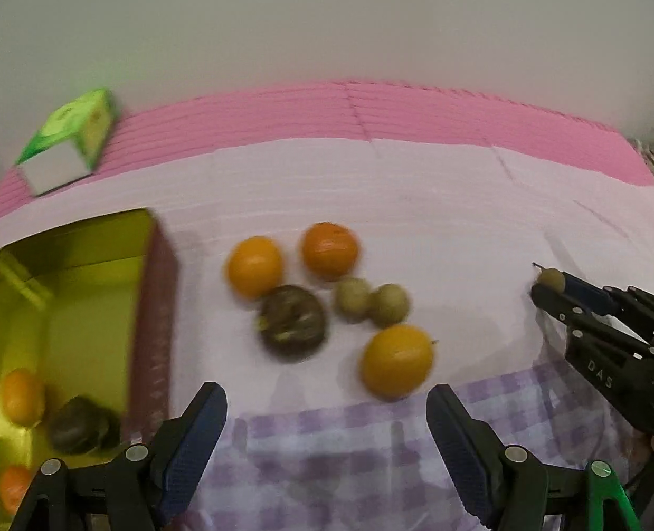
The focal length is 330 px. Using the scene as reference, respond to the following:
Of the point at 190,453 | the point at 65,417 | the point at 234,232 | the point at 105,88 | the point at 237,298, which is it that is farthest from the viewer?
the point at 105,88

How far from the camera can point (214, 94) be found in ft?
1.224

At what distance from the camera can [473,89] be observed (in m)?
0.412

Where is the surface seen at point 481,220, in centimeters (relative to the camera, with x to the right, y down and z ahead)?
(13.2, -4.1, 25.6)

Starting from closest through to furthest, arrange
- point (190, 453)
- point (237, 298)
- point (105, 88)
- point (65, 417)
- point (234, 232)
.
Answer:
1. point (190, 453)
2. point (65, 417)
3. point (237, 298)
4. point (234, 232)
5. point (105, 88)

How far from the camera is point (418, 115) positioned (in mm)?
354

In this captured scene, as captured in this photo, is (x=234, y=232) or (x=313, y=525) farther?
(x=234, y=232)

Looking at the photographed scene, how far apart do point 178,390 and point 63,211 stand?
0.247 metres

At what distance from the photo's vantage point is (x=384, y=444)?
0.500 feet

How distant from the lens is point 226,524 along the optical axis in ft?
0.401

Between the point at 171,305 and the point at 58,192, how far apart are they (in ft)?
0.831

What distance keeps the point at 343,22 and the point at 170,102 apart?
247 millimetres

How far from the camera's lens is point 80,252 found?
19.9 centimetres

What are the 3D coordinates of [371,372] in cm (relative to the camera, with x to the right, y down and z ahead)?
(2.3, 5.4, 15.8)

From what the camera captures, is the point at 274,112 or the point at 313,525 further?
the point at 274,112

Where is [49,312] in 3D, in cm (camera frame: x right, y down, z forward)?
(-22.0, 3.0, 18.6)

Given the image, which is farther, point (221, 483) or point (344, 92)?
point (344, 92)

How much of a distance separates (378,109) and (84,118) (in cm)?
34.1

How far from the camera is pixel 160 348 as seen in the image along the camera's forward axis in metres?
0.160

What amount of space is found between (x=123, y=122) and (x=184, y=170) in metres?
0.194

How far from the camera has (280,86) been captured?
37.7 centimetres

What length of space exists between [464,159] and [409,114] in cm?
9.4

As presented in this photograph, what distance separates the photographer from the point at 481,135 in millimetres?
344
